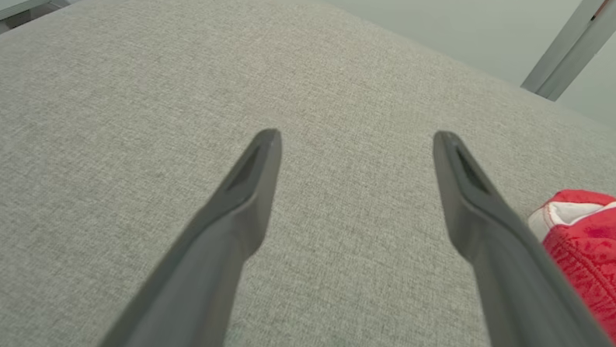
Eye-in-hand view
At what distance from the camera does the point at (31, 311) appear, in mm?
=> Roughly 163 mm.
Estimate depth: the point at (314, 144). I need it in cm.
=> About 24.4 cm from the camera.
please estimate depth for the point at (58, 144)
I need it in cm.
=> That's 21.1 cm.
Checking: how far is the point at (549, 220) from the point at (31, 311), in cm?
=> Around 25.2 cm, point to point.
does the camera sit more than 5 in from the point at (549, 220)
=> Yep.
